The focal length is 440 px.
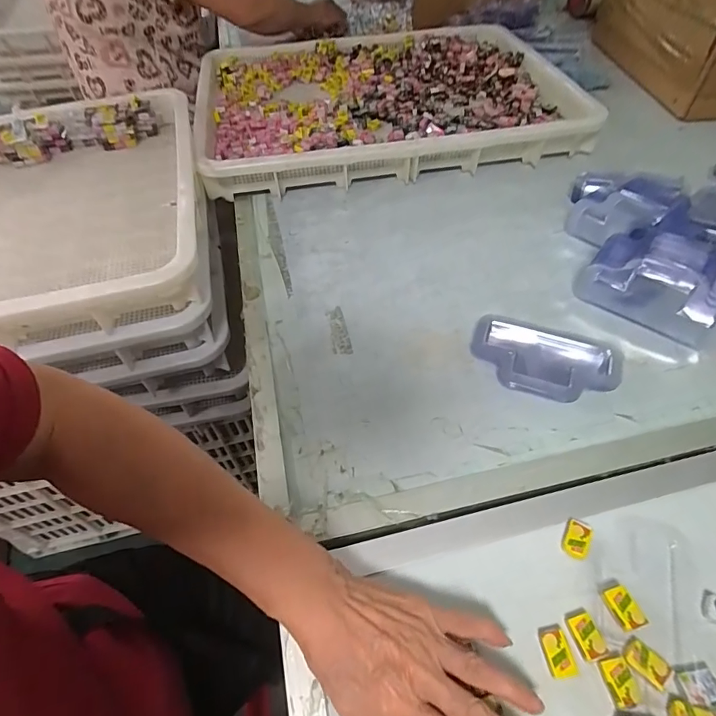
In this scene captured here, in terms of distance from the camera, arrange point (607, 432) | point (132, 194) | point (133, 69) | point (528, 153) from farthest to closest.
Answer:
point (133, 69) → point (528, 153) → point (132, 194) → point (607, 432)

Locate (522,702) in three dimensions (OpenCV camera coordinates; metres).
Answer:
(0.102, 0.214, 0.275)

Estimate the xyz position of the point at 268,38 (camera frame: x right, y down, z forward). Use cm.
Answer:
(-18.4, -66.0, 91.7)

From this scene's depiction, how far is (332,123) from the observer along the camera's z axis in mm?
761

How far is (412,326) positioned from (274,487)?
236 millimetres

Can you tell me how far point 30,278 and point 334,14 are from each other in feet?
3.179

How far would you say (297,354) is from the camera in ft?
1.598

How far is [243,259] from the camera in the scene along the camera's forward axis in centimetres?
59.1

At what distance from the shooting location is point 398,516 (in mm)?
369

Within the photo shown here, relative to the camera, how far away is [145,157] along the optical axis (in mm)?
712

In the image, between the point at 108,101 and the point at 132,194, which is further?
the point at 108,101

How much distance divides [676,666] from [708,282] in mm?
339

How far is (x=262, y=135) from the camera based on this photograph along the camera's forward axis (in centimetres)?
74.4

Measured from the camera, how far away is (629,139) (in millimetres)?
760

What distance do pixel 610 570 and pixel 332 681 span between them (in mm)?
219

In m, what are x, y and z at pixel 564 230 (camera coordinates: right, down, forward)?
(0.278, -0.172, 0.598)

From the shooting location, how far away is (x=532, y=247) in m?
0.585

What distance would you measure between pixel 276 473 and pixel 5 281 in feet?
1.419

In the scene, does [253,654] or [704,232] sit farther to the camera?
[704,232]

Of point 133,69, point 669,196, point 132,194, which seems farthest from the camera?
point 133,69

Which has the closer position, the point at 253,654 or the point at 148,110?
the point at 253,654

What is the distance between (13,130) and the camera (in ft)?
2.230

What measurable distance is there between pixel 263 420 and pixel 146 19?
33.48 inches
